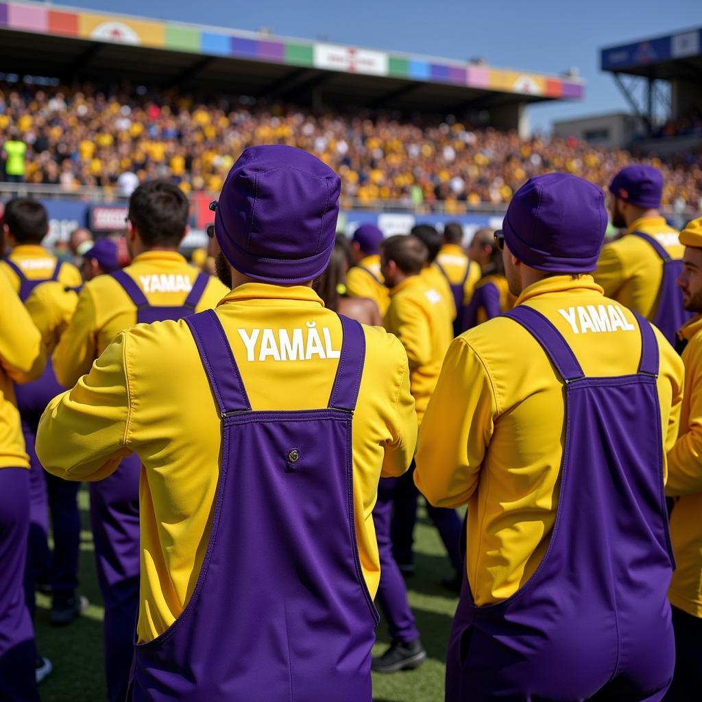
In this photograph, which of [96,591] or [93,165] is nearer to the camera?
[96,591]

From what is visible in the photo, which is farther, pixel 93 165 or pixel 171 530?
pixel 93 165

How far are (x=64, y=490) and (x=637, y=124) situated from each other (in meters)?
43.7

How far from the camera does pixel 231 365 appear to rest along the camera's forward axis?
1578 mm

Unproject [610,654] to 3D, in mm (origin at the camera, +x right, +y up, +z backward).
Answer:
(637, -745, -1865)

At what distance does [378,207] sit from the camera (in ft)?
63.1

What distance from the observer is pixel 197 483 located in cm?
159

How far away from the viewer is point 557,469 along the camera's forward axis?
6.23 ft

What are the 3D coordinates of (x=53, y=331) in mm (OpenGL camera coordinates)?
(-1441, 95, -3682)

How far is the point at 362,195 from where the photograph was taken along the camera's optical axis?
22984 mm

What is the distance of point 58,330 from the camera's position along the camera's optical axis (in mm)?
3717

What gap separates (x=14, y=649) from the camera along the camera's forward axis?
274 cm

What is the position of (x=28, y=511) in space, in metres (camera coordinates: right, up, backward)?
(-1.18, -0.59, -2.79)

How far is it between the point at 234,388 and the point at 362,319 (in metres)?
2.07

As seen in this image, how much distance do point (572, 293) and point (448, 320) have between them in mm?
2208

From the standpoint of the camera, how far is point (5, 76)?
26969 millimetres

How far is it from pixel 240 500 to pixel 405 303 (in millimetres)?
2511

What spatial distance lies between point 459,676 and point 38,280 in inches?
129

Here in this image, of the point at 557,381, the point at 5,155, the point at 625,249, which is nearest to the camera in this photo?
the point at 557,381

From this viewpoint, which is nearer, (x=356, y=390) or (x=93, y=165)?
(x=356, y=390)

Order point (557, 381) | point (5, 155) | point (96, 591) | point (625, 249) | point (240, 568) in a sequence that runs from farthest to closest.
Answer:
point (5, 155) → point (96, 591) → point (625, 249) → point (557, 381) → point (240, 568)

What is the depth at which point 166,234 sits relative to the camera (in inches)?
123

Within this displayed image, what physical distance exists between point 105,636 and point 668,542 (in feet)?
6.94
